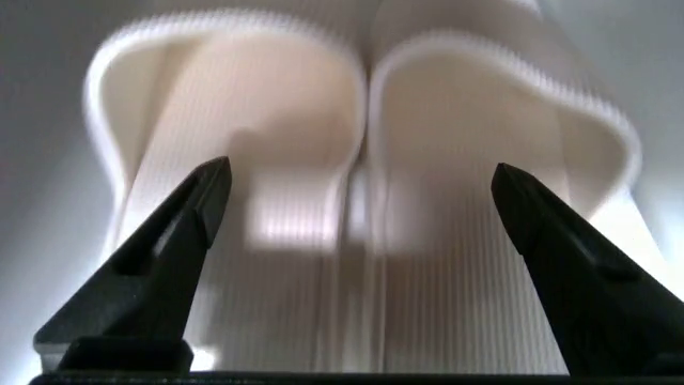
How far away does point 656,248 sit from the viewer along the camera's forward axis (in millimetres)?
192

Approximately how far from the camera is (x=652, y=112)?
197mm

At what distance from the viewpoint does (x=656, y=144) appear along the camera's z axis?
194mm

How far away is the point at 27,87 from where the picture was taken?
19.6 cm

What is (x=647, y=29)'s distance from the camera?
0.657ft

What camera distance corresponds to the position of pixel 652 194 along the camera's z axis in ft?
0.64

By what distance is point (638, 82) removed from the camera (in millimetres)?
204

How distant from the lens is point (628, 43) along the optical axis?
208 mm
